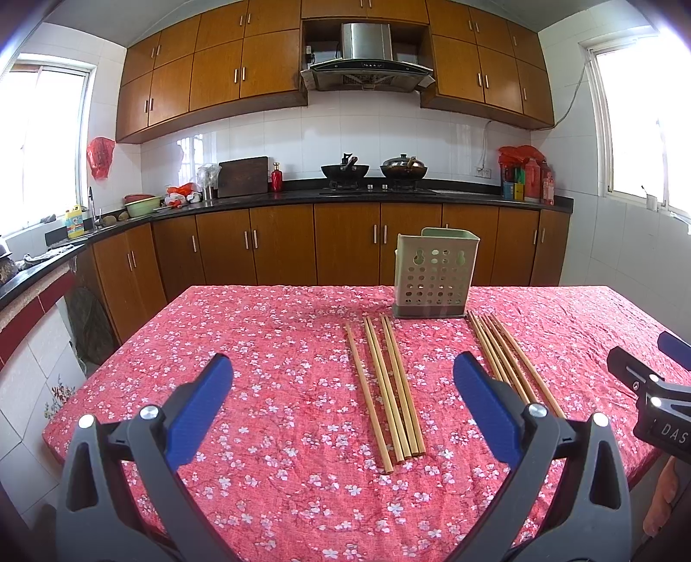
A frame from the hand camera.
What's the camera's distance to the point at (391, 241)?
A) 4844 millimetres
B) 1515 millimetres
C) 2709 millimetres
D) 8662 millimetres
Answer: B)
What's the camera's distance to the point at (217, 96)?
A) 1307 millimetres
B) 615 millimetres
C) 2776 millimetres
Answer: A)
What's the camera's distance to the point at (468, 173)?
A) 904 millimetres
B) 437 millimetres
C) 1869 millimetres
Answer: C)
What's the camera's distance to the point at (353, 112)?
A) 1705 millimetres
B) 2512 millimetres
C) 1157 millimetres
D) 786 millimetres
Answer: A)
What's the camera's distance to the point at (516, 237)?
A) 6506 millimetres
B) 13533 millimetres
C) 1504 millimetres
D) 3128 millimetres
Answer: C)
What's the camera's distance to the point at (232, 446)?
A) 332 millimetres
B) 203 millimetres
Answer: B)
